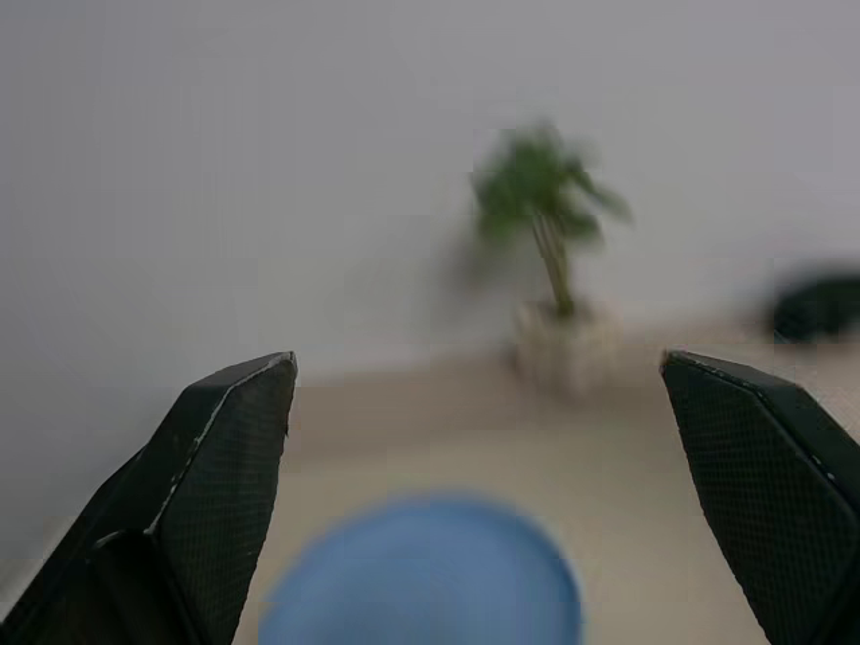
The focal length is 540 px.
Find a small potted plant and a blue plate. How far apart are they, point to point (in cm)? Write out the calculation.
Small potted plant: at (535, 188), depth ≈ 52.2 cm
Blue plate: at (503, 597), depth ≈ 33.2 cm
Gap across the image ≈ 31.0 cm
Depth gap = 52.2 − 33.2 = 19.0 cm
Distance = √(gap across the image² + depth gap²) = √(31.0² + 19.0²) = 36.4 cm
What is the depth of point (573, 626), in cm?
30.4
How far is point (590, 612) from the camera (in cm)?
32.1
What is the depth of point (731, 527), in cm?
8.1
